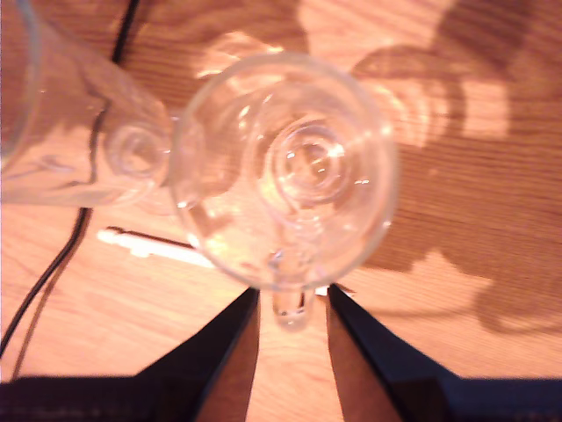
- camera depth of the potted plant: No potted plant in this image.
- can see the pen: Yes.
- range to the spot at pixel x=38, y=211: 10 inches.
- depth at the spot at pixel x=382, y=82: 8 inches.
